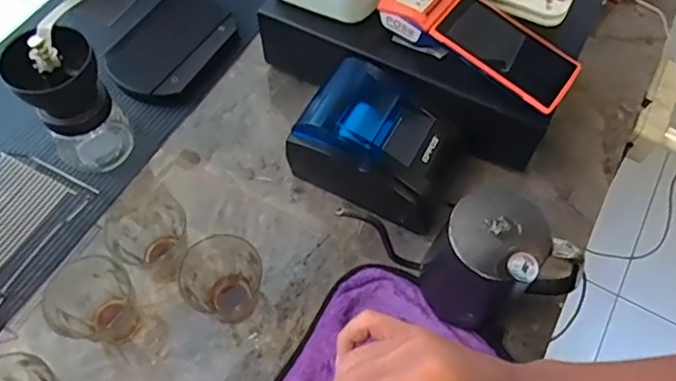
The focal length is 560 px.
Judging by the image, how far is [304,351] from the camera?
559 millimetres

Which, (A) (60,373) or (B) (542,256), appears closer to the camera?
(B) (542,256)

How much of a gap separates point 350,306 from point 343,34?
1.007 ft

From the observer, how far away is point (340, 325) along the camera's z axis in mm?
570

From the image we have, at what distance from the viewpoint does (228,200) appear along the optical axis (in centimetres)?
65.7

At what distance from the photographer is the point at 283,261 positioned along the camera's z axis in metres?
0.619

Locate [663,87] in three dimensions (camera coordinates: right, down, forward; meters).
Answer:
(0.454, -0.144, 0.779)

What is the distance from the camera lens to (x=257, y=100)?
71.4cm

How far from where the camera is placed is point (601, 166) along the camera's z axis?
0.683 metres

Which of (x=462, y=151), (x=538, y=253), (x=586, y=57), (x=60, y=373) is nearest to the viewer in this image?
(x=538, y=253)

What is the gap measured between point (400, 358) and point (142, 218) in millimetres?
403

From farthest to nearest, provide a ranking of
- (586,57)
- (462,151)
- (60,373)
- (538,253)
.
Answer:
(586,57) > (462,151) > (60,373) > (538,253)

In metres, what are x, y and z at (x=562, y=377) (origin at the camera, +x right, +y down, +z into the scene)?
(0.131, 0.109, 0.327)

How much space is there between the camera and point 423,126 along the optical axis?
61.8 cm

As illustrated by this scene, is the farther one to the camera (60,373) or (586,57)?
(586,57)

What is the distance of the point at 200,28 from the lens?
0.751 meters

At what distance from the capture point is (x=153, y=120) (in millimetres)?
702

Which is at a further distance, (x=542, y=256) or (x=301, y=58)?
(x=301, y=58)

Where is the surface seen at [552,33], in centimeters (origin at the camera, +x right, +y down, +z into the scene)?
(25.3, -18.6, 66.2)

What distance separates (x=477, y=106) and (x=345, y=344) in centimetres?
35.8

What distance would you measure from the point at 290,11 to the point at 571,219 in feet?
1.331

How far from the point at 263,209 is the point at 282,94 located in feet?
0.586

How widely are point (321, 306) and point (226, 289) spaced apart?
10.2 centimetres
